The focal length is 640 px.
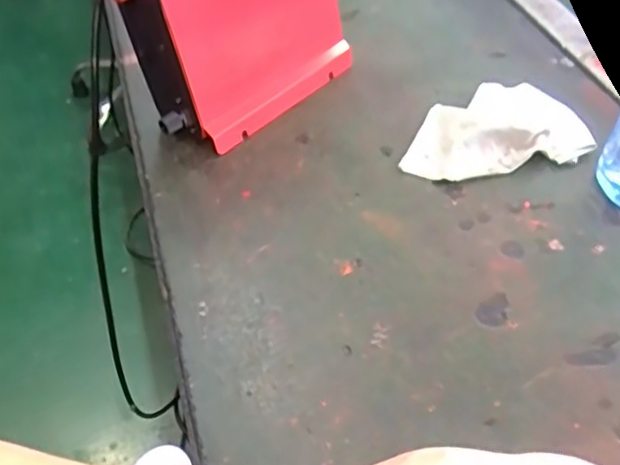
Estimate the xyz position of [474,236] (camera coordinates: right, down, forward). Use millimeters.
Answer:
(113, 3, 443)

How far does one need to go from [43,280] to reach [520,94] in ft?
3.569

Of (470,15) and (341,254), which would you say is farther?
(470,15)

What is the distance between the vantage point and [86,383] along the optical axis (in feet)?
3.919

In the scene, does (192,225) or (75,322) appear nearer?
(192,225)

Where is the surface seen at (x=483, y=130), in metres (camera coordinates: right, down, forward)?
(0.131, -0.077, 0.485)

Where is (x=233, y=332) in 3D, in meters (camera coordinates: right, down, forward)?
(-0.047, 0.062, 0.401)

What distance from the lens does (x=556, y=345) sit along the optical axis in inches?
15.25

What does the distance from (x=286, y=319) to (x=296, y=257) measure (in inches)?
1.99

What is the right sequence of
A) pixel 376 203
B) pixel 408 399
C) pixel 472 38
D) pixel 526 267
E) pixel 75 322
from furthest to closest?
1. pixel 75 322
2. pixel 472 38
3. pixel 376 203
4. pixel 526 267
5. pixel 408 399

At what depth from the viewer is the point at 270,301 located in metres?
0.418

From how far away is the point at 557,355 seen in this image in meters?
0.384

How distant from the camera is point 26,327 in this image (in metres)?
1.251

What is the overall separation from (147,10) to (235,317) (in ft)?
0.725

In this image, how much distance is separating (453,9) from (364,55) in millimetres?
120

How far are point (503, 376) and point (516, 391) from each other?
1.1cm

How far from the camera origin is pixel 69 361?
1211 millimetres

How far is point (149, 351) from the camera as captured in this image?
4.181 feet

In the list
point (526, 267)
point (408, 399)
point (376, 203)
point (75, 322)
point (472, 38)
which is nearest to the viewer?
point (408, 399)

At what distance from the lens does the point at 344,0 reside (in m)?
0.647

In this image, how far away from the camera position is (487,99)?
20.92 inches

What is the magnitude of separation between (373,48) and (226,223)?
0.244 meters

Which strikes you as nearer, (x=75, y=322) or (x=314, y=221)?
(x=314, y=221)
